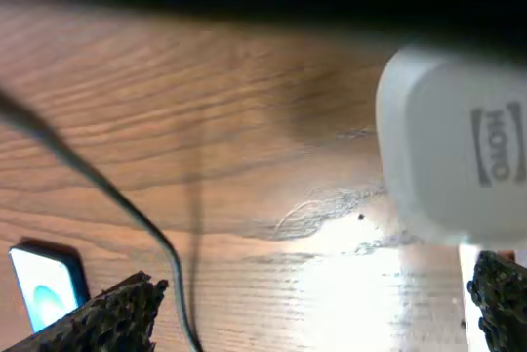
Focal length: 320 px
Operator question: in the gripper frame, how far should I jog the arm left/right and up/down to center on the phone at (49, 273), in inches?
7.4 in left, 3.6 in down

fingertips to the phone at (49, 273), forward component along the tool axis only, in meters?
0.108 m

